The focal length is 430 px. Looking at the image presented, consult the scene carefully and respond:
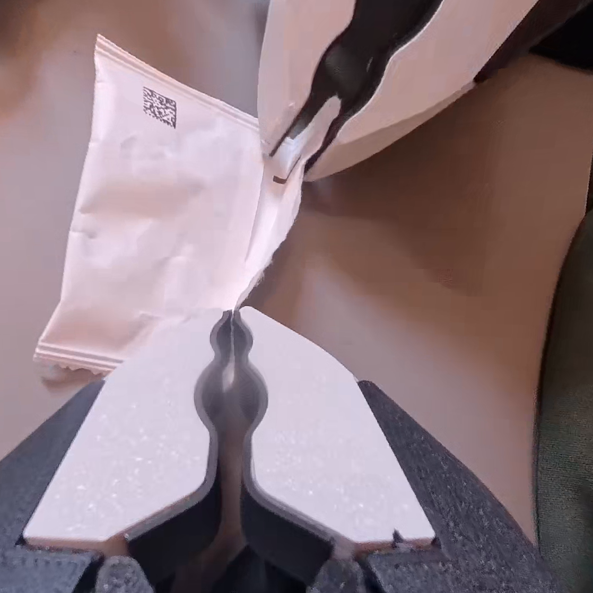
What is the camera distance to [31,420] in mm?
108

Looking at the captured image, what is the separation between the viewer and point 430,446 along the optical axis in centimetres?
8.2

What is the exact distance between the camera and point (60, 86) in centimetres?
13.0

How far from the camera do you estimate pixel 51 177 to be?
12.4 cm

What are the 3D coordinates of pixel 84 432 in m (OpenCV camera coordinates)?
(-0.041, 0.026, 0.074)

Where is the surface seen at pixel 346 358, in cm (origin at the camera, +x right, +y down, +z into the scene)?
(1.8, 2.7, 17.4)

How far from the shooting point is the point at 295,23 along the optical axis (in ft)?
0.428

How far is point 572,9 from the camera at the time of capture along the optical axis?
0.136m

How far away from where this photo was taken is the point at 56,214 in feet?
0.403

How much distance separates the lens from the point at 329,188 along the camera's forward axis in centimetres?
18.3

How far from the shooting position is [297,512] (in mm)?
65

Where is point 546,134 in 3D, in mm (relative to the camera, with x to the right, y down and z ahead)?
(134, -86, 274)
